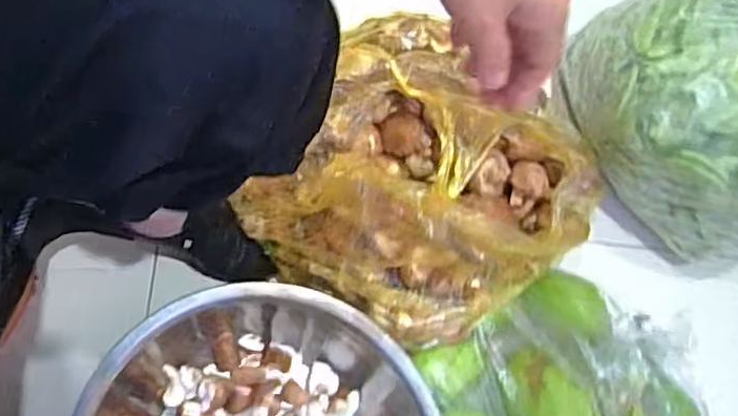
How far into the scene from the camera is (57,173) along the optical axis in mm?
426

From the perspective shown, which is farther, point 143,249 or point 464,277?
point 143,249

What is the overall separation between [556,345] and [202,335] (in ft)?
1.22

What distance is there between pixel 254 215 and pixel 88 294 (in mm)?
224

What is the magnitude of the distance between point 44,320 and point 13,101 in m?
0.43

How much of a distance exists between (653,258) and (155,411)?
62.1 centimetres

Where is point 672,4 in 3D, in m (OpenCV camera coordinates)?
(0.305, -0.209, 0.733)

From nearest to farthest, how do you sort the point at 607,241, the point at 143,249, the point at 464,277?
1. the point at 464,277
2. the point at 143,249
3. the point at 607,241

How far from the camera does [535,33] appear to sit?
0.37 metres

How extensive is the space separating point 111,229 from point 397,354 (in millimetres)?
315

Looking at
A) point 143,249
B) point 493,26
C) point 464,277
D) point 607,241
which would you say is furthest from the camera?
point 607,241

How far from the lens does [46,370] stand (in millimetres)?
713

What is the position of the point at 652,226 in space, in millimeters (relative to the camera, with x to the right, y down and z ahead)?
(321, 19, 840)

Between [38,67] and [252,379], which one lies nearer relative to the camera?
[38,67]

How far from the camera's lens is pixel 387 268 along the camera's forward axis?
0.71 m

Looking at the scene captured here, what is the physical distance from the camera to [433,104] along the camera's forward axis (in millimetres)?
693

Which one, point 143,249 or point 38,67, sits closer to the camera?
point 38,67

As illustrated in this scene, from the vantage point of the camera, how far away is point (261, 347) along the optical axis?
748 millimetres

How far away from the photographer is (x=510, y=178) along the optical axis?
78.3cm

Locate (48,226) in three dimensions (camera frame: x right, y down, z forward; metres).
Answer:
(-0.326, 0.020, 0.648)

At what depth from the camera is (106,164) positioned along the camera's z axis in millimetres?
424

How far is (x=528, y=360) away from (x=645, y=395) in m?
0.11

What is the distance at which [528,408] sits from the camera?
28.54 inches
